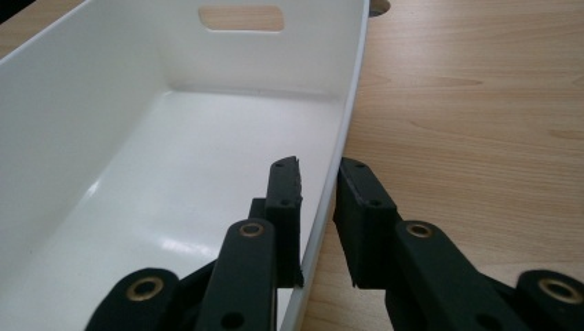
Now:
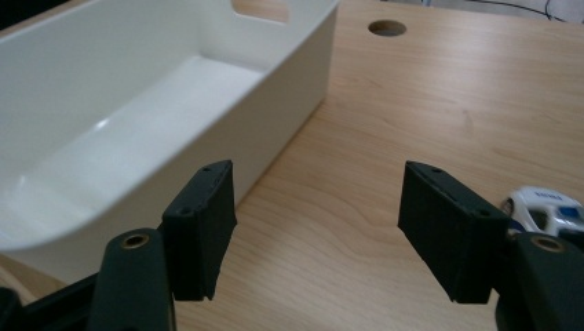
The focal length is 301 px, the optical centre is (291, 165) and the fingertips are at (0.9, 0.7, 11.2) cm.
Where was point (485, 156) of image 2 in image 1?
[545, 144]
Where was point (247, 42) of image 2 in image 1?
[230, 62]
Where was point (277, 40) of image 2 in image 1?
[272, 54]
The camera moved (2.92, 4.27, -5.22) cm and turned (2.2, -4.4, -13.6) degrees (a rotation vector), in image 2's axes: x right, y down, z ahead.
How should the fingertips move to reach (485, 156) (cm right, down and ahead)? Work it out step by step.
Same point in image 1: (545, 144)
Lens distortion: small
With the camera's turn undone = (545, 144) rotated by (-2.2, 4.4, 13.6) degrees = (584, 222)
Parallax in x = 584 - 485 = 99 px
Pixels from centre = 584 - 291 = 293 px
Depth = (focal length * move right - pixels from centre * move ahead) / parallax = (301 * 2.92 - 293 * (-5.22)) / 99 = (878.92 - (-1529.46)) / 99 = 2408.38 / 99 = 24.3 cm
Right of the camera = (x - centre x) * depth / focal length = (485 - 291) * 24.3 / 301 = 15.7 cm
Down from the camera = (y - centre y) * depth / focal length = (156 - 165) * 24.3 / 301 = -0.7 cm
From the fingertips = (right, down, depth) - fingertips = (15.7, -0.7, 24.3) - (0.9, 0.7, 11.2) = (14.8, -1.4, 13.1) cm
Would closing now pinch that exact spot? no
